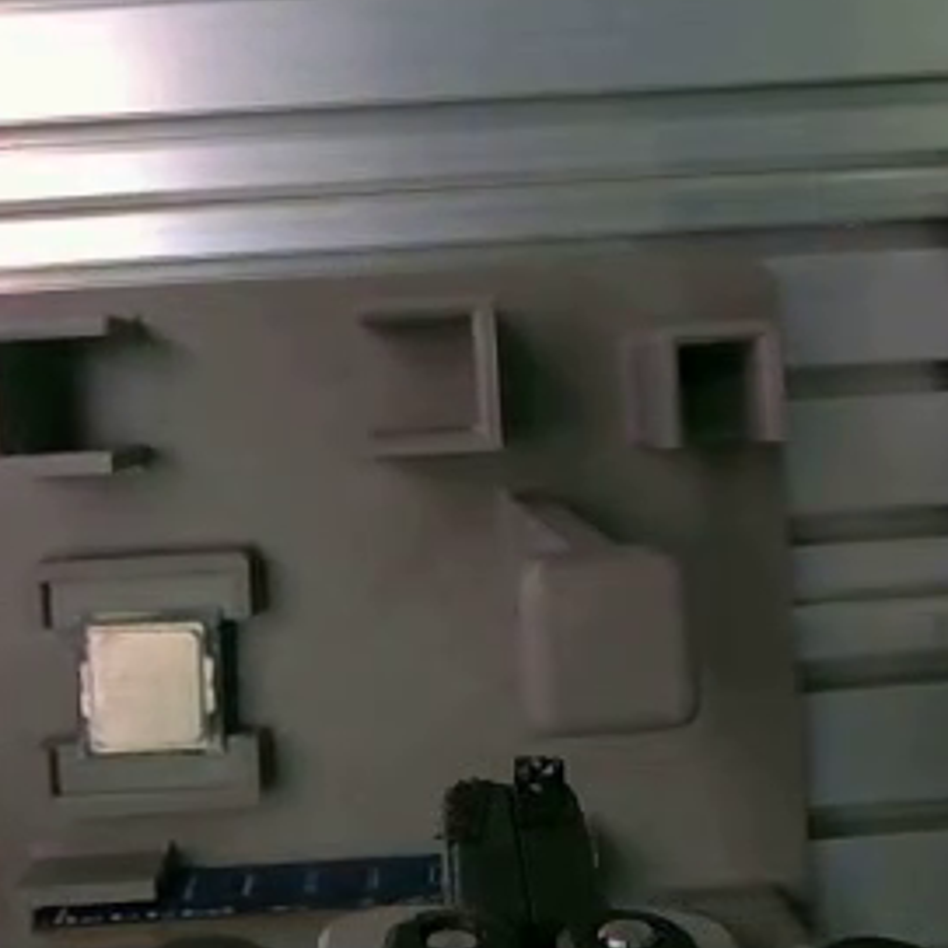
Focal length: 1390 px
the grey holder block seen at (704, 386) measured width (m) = 0.04
